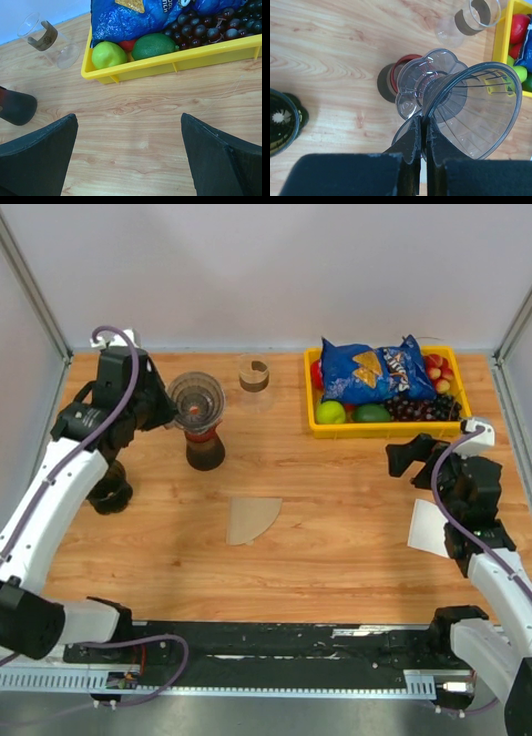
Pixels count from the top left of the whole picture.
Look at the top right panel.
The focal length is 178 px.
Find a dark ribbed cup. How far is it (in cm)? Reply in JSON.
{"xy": [271, 122], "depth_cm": 31.5}
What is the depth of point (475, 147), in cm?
18.0
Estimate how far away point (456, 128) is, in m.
0.19
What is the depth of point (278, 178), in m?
0.32
